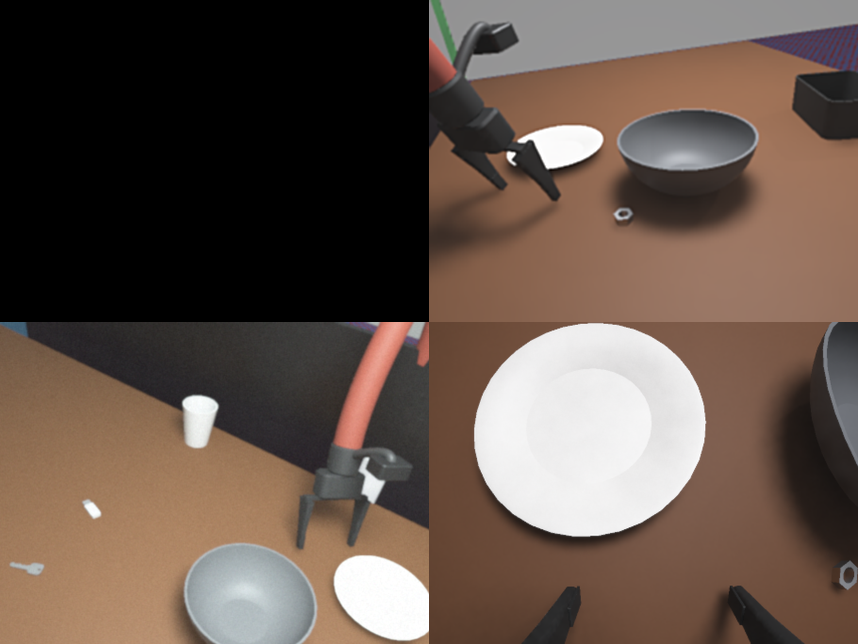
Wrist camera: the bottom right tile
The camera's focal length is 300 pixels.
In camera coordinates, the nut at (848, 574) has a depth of 18.3 centimeters.
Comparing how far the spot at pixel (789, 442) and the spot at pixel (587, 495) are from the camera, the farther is the spot at pixel (789, 442).
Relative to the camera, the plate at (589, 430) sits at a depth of 19.0 centimeters.
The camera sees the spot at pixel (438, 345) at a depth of 20.2 centimeters.
